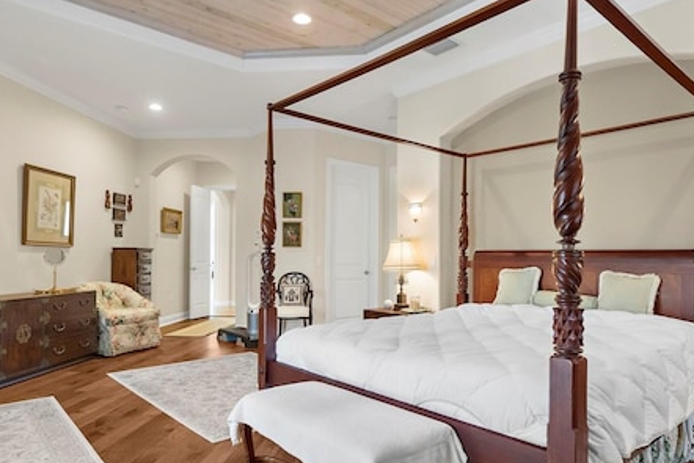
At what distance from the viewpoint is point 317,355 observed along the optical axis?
246cm

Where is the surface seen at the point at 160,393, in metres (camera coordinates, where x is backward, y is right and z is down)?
(-3.92, -1.55, 1.37)

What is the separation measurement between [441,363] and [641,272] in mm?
2278

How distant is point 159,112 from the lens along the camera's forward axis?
610 centimetres

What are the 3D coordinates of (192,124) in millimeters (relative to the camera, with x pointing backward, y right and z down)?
(-6654, -2121, -1462)

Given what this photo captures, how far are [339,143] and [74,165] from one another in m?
3.30

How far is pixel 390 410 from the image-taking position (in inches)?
73.5

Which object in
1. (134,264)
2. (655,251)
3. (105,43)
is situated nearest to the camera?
(655,251)

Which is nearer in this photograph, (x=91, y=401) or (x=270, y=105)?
(x=270, y=105)

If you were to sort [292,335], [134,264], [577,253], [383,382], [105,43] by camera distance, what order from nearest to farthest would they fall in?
[577,253]
[383,382]
[292,335]
[105,43]
[134,264]

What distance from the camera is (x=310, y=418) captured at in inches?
72.5

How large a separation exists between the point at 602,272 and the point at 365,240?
371 cm

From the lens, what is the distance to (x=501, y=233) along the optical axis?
441 centimetres

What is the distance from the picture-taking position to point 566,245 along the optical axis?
57.3 inches

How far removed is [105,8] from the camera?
3.91 m

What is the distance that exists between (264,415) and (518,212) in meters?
3.17

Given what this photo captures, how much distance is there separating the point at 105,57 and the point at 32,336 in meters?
2.70

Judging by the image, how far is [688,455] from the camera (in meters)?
2.43

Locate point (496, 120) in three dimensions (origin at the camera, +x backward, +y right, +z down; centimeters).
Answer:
(-454, 149, -109)

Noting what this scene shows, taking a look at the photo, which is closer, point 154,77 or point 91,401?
point 91,401

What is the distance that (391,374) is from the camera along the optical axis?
2.02 metres

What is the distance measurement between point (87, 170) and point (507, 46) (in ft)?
16.7

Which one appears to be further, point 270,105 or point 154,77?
point 154,77
